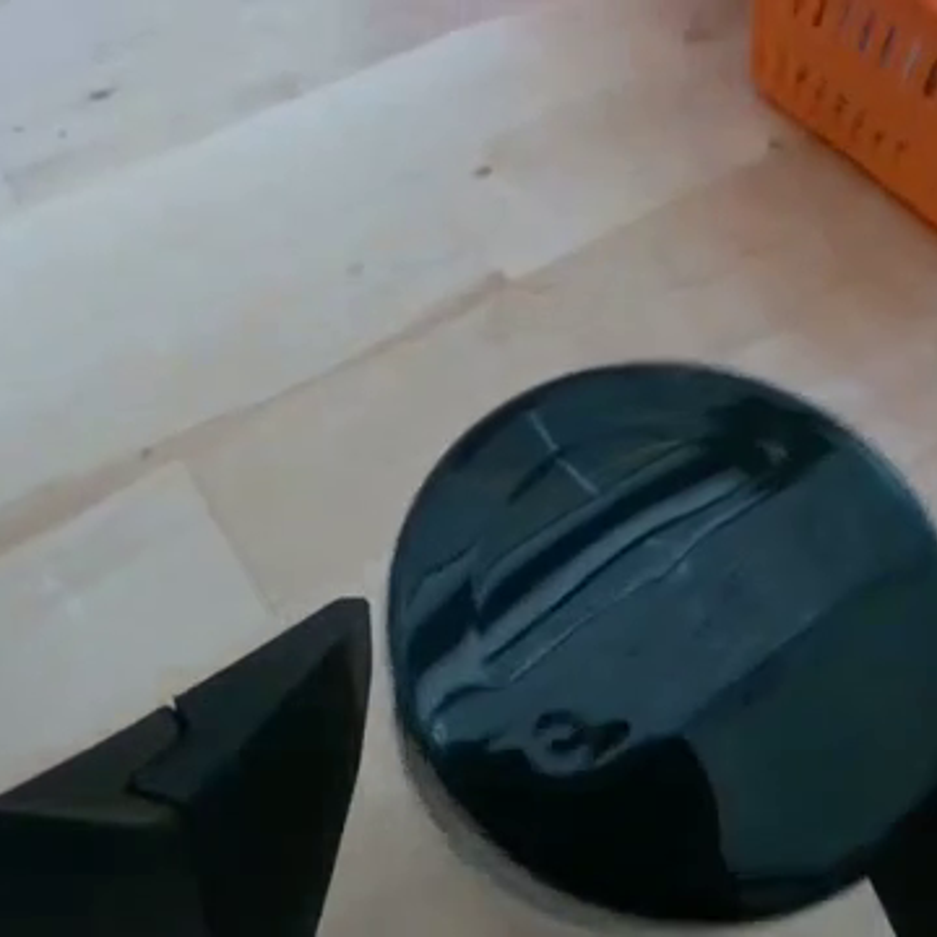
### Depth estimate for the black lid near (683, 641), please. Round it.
0.07 meters

